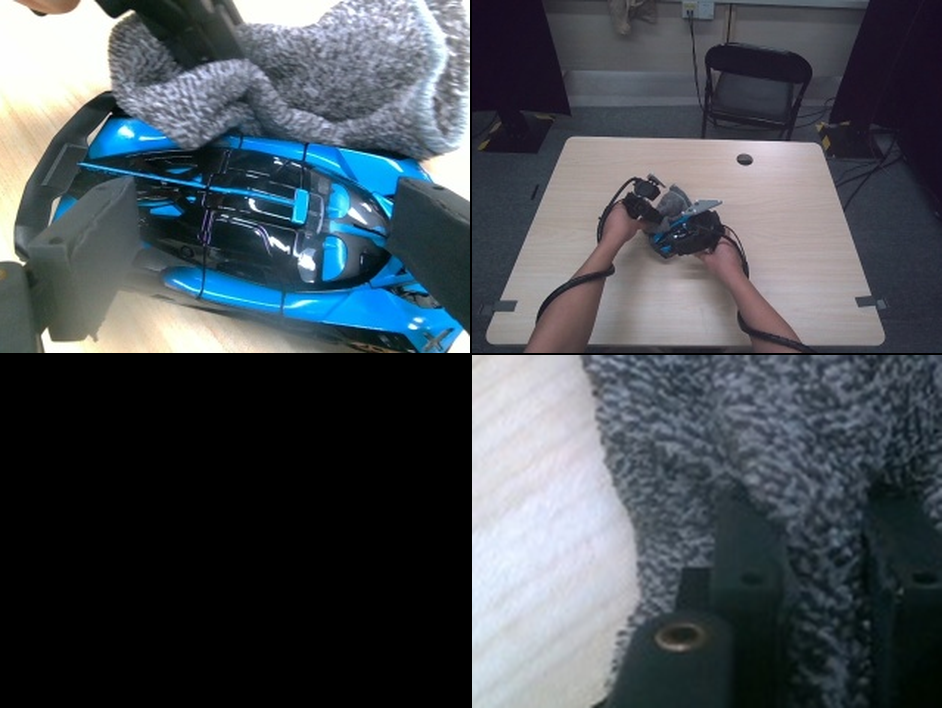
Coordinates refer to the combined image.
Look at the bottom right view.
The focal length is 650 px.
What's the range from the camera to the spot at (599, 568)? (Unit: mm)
approx. 124 millimetres
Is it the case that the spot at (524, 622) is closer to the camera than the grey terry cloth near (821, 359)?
no
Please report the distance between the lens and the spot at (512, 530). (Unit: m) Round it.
approx. 0.12 metres
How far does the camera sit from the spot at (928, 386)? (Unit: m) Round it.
approx. 0.08 metres
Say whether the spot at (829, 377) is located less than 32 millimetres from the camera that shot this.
no
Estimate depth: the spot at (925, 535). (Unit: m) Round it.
approx. 0.07 metres
